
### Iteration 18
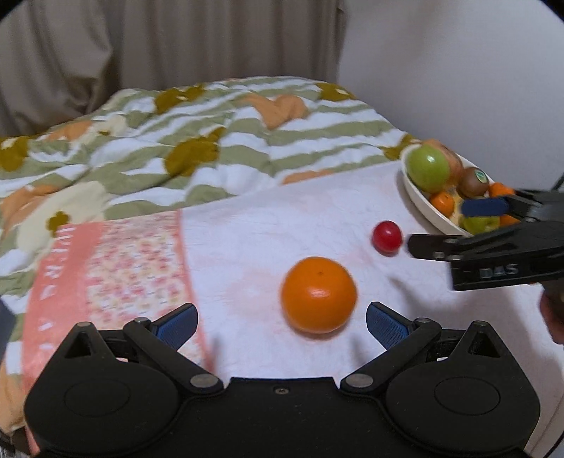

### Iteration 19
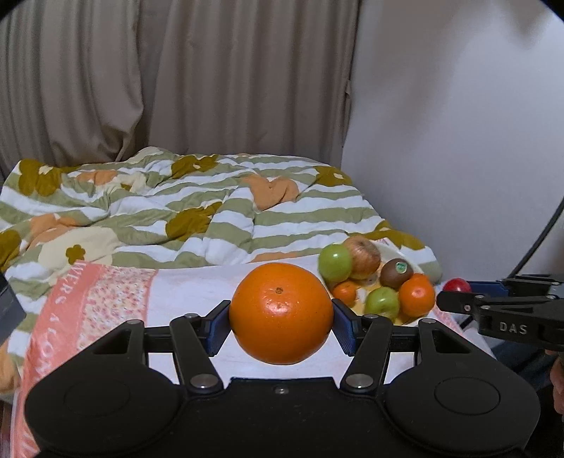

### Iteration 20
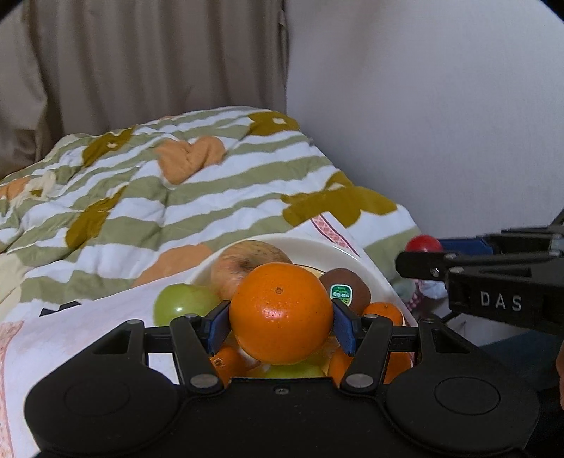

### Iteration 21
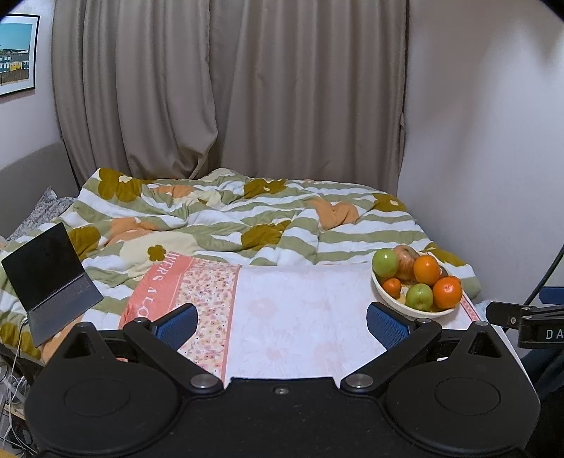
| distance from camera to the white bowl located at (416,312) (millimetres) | 394 |
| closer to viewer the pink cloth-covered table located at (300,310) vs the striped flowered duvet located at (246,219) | pink cloth-covered table |
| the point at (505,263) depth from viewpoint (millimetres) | 705 |
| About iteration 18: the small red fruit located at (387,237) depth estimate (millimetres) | 244 |
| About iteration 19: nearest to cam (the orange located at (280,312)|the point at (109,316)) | orange located at (280,312) |
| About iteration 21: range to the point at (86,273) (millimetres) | 747 |
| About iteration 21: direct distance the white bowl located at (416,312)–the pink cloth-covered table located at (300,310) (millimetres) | 200 |
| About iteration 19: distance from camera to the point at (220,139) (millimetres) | 1355 |
